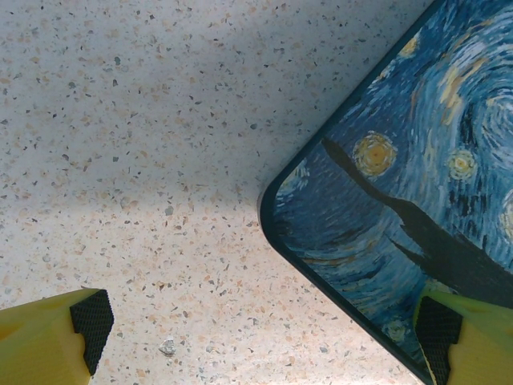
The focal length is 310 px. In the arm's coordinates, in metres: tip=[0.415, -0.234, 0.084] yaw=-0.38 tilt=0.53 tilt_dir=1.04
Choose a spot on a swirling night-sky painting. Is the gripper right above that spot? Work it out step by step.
Swirling night-sky painting: at (396, 208)
Where the gripper would land: (250, 263)
Error right in the picture: about 0.077 m
Error up in the picture: about 0.029 m
Picture right, in the arm's axes = (cos(yaw), sin(yaw)) = (cos(-0.38), sin(-0.38)) = (0.929, -0.371)
Picture up, in the arm's axes = (-sin(yaw), cos(yaw)) = (0.371, 0.929)
Move = error right * picture right + error up * picture up = 0.077 * (0.929, -0.371) + 0.029 * (0.371, 0.929) = (0.082, -0.002) m
Goal = tip + move = (0.415, -0.234) + (0.082, -0.002) = (0.497, -0.236) m
Distance to move = sqrt(0.082^2 + (-0.002)^2) = 0.082 m
Lined up (within 0.02 m)? 0.082 >= 0.02, so no
